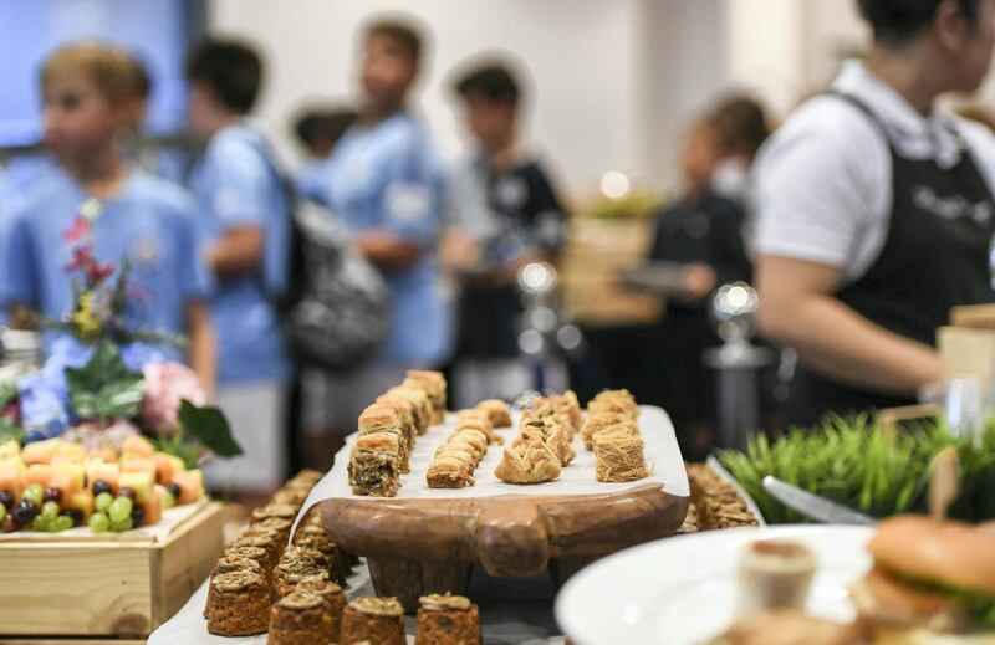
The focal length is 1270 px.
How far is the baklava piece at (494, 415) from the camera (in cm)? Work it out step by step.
Endpoints: (476, 407), (510, 407)
Physical span ≈ 4.0 cm
Apparent span = 510 - 476 = 34 px
Distance from the camera = focal length × physical span / apparent span = 1270 × 4.0 / 34 = 149.4 cm
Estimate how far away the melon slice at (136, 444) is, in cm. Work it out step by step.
Endpoints: (120, 449), (155, 451)
Physical span ≈ 4.4 cm
Apparent span = √((155 - 120)² + (451 - 449)²) = 35 px
Distance from the camera = focal length × physical span / apparent span = 1270 × 4.4 / 35 = 159.7 cm
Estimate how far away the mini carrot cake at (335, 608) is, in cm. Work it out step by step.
Endpoints: (299, 582), (340, 632)
Physical span ≈ 6.0 cm
Apparent span = √((340 - 299)² + (632 - 582)²) = 65 px
Distance from the camera = focal length × physical span / apparent span = 1270 × 6.0 / 65 = 117.2 cm
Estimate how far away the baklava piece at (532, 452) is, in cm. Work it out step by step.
Endpoints: (495, 468), (562, 468)
Physical span ≈ 6.4 cm
Apparent span = 562 - 495 = 67 px
Distance from the camera = focal length × physical span / apparent span = 1270 × 6.4 / 67 = 121.3 cm
